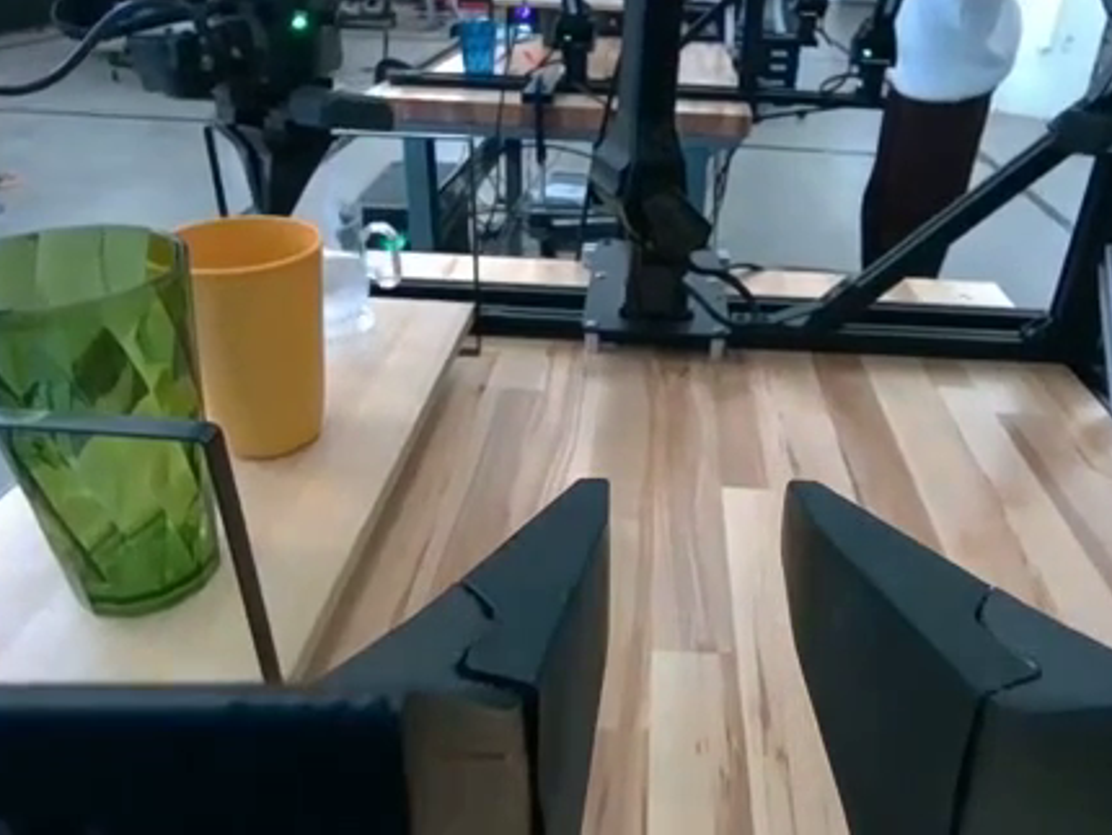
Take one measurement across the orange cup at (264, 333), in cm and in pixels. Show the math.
True size ≈ 13.5 cm
Endpoints: (247, 217), (282, 452)
Size in the image = √((282 − 247)² + (452 − 217)²) = 238 px
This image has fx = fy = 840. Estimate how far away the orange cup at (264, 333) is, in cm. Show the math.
Depth = focal length × true size / size in the image = 840 × 13.5 / 238 = 47.6 cm
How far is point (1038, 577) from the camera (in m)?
0.49
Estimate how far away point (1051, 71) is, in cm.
494.7
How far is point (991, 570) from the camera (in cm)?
49.8
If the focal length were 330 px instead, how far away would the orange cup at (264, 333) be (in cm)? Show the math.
Depth = focal length × true size / size in the image = 330 × 13.5 / 238 = 18.7 cm
